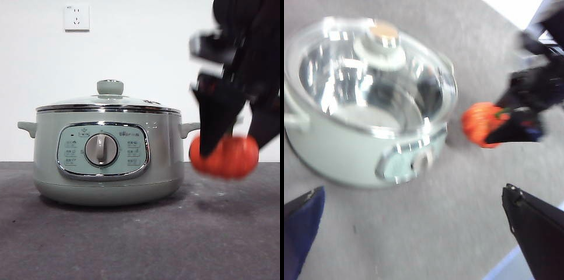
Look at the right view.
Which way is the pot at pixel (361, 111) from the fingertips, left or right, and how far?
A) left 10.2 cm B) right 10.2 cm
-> A) left 10.2 cm
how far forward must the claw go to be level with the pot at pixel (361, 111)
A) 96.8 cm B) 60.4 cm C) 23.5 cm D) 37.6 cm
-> D) 37.6 cm
